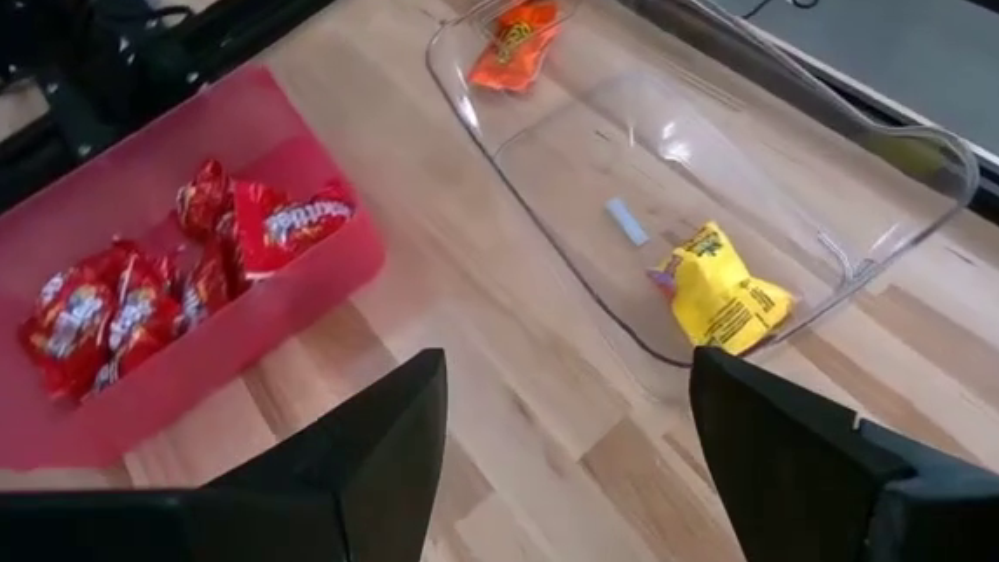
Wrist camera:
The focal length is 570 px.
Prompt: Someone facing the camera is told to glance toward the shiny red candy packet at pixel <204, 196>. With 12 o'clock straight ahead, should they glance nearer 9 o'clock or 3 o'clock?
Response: 3 o'clock

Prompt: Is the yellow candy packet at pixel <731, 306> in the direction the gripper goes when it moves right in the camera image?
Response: Yes

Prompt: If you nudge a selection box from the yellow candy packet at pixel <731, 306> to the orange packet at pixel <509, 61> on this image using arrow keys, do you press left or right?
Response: Left

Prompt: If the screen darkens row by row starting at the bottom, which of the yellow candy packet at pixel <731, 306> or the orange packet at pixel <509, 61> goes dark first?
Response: The yellow candy packet

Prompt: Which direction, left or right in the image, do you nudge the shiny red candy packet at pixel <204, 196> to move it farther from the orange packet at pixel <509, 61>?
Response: Left

